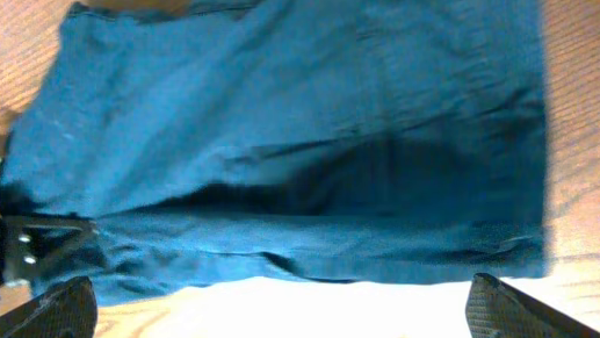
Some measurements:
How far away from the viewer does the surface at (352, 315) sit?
The distance between the lens and the surface at (352, 315) is 14.2 inches.
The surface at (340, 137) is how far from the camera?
Along the camera's viewing axis, the surface at (340, 137) is 12.1 inches out.
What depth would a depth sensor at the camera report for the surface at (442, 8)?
Along the camera's viewing axis, the surface at (442, 8) is 10.5 inches out.
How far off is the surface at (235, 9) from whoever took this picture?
The depth at the surface at (235, 9) is 11.3 inches.
